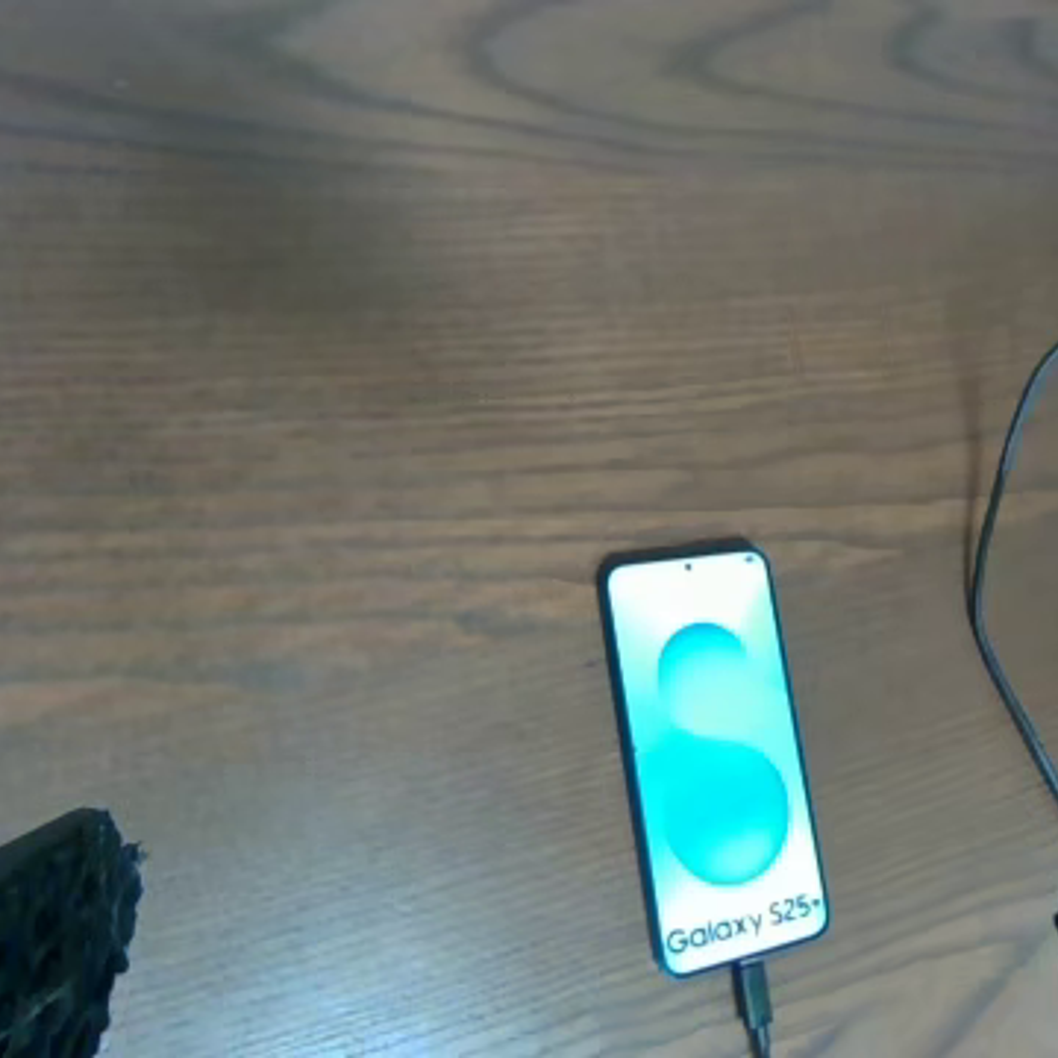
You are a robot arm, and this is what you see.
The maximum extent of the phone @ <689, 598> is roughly 0.159 meters.
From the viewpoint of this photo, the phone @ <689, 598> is 0.383 meters away.
